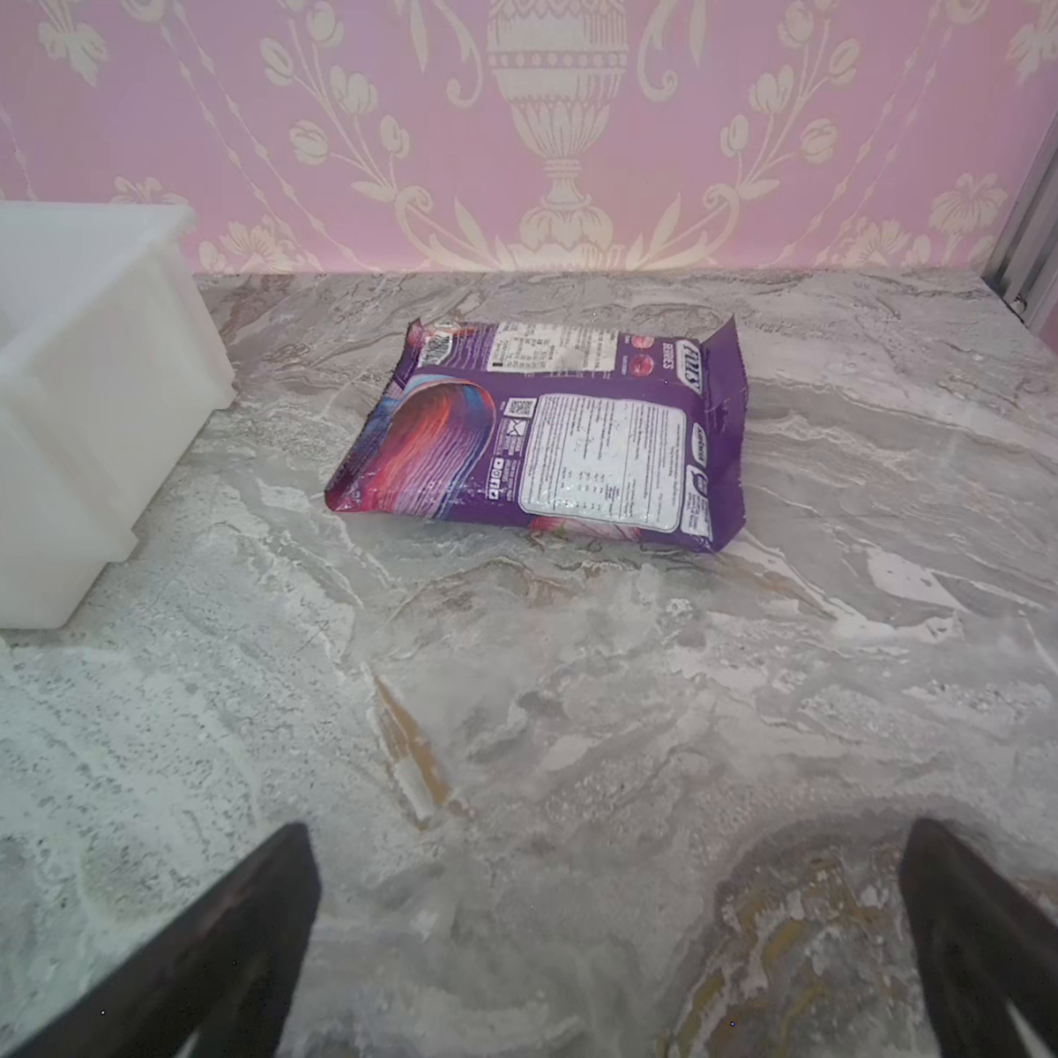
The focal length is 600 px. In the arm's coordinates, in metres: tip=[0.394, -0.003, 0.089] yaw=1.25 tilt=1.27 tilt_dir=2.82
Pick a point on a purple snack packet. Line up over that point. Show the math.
Purple snack packet: at (531, 424)
Spot straight below the gripper: (598, 970)
Offset right in the image ≈ -0.026 m
Offset up in the image ≈ 0.166 m
Image right, in the arm's axes = (cos(yaw), sin(yaw)) = (cos(1.25), sin(1.25)) = (0.315, 0.949)
Image up, in the arm's axes = (-sin(yaw), cos(yaw)) = (-0.949, 0.315)
Move = offset right × image right + offset up × image up = -0.026 × (0.315, 0.949) + 0.166 × (-0.949, 0.315) = (-0.166, 0.028) m
Goal = tip + move = (0.394, -0.003) + (-0.166, 0.028) = (0.228, 0.025) m
Length of the move = √((-0.166)² + 0.028²) = 0.168 m
Lined up already (within 0.02 m)? 0.168 ≥ 0.02, so no
